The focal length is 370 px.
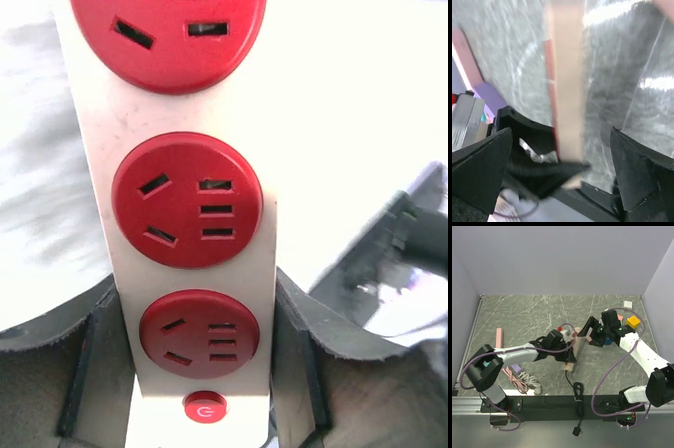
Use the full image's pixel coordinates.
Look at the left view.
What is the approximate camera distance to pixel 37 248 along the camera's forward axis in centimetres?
17.0

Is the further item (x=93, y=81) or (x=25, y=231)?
(x=25, y=231)

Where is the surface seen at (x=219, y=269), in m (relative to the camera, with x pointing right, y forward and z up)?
(-0.001, 0.103, -0.013)

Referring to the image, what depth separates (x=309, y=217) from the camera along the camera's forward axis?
29.4cm

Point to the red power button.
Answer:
(205,407)

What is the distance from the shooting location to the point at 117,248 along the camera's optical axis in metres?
0.101

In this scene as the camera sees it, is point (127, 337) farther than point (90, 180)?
No

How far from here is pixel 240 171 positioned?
88 mm

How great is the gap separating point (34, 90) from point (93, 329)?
11.6cm

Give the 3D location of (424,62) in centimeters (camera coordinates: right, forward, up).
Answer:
(18.9, 34.2, 15.1)

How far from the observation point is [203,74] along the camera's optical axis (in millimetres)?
77

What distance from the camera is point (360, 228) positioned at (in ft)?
1.146

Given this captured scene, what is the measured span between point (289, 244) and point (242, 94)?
8.51 inches

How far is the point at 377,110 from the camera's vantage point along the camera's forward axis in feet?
1.025

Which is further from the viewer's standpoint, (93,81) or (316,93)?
(316,93)

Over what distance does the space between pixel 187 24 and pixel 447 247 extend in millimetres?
360

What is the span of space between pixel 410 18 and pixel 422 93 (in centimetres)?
7.5

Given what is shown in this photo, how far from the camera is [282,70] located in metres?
0.079
